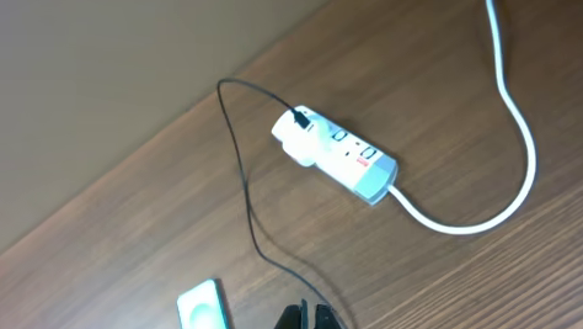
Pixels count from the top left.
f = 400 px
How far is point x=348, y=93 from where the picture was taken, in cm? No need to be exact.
63 cm
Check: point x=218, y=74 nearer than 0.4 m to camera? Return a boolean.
False
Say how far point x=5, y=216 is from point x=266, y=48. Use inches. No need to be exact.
23 in
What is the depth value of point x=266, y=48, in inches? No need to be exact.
30 in
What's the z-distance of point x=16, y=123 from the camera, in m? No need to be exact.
0.65 m
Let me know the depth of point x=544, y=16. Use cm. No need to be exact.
54 cm
